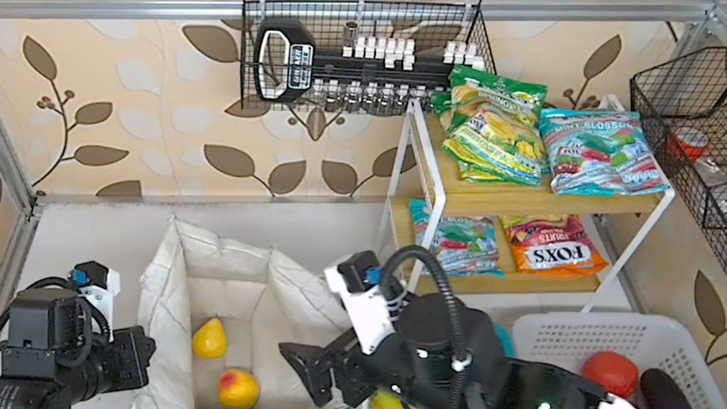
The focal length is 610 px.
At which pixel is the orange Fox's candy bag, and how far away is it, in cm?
(548, 247), 91.2 cm
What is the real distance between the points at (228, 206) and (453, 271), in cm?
50.6
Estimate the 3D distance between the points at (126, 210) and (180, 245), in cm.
43.9
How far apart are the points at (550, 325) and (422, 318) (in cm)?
53.5
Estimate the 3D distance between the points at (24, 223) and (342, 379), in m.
0.929
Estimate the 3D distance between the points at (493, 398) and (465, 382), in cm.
3.3
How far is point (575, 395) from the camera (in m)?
0.485
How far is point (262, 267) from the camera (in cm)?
83.4
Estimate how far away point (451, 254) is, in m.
0.893
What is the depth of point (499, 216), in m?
0.964
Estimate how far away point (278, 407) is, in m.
0.910
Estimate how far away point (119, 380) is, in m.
0.665
